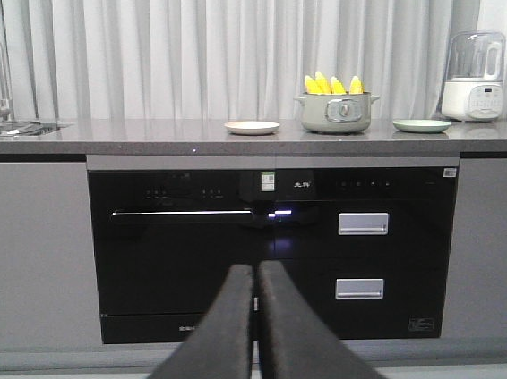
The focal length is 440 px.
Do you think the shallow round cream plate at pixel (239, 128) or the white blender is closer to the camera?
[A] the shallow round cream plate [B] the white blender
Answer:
A
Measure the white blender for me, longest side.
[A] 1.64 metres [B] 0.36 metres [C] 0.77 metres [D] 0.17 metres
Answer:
B
